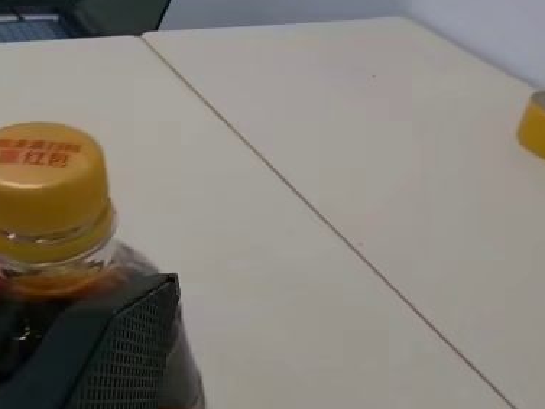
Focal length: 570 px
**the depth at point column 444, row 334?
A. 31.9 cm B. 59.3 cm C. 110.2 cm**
A. 31.9 cm

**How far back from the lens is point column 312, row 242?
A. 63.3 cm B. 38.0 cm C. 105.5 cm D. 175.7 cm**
B. 38.0 cm

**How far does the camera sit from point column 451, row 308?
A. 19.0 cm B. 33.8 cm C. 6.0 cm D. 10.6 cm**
B. 33.8 cm

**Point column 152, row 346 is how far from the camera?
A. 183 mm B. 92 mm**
B. 92 mm

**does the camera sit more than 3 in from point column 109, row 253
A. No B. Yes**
B. Yes

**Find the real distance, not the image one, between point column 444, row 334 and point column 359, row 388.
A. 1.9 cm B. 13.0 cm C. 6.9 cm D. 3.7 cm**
C. 6.9 cm

